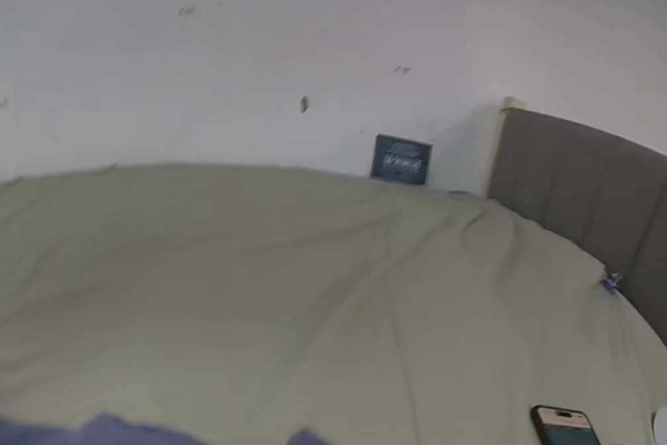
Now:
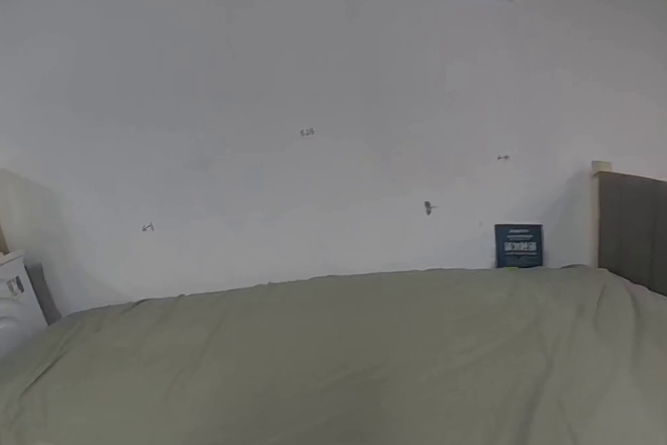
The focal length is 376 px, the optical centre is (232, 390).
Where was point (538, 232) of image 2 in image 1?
[425, 152]
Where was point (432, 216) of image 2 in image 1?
[307, 115]
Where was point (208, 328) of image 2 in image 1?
[25, 204]
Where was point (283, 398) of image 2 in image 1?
[52, 265]
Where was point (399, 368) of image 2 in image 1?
[198, 240]
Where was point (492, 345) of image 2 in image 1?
[324, 230]
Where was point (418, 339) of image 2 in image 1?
[238, 217]
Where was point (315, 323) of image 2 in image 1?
[133, 199]
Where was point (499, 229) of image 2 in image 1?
[381, 140]
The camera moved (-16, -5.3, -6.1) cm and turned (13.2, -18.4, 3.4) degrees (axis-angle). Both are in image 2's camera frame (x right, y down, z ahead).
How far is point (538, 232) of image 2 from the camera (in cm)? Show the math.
Same point in image 1: (425, 152)
Lens distortion: too large to triangulate
Estimated depth ~ 87.8 cm
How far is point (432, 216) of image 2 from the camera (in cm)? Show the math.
Same point in image 1: (307, 115)
Lens distortion: too large to triangulate
Estimated depth ~ 99.4 cm
